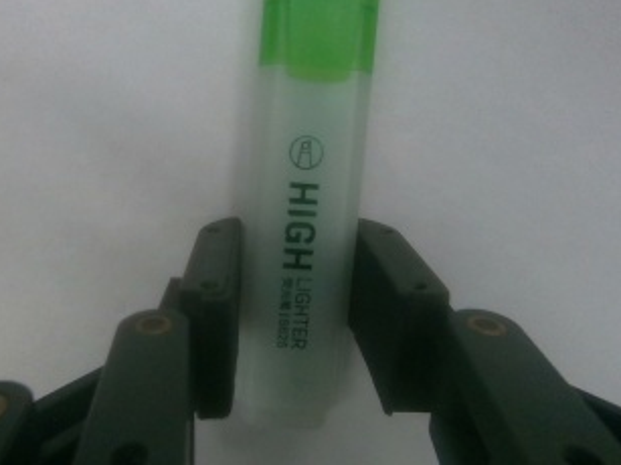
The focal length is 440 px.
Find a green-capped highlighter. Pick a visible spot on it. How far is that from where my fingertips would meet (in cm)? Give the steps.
Where the fingertips would meet: pixel (290, 247), depth ≈ 11.2 cm
Green-capped highlighter: pixel (300, 217), depth ≈ 8.5 cm
Forward = object depth - fingertip depth = 8.5 - 11.2 = -2.7 cm
Right of the fingertips ≈ 0.0 cm
Down from the fingertips ≈ -0.7 cm
Distance = sqrt(forward^2 + right^2 + down^2) = sqrt((-2.7)^2 + 0.0^2 + (-0.7)^2) = 2.8 cm
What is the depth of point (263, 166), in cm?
8.5
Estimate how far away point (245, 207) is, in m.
0.110
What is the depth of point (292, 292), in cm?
8.7
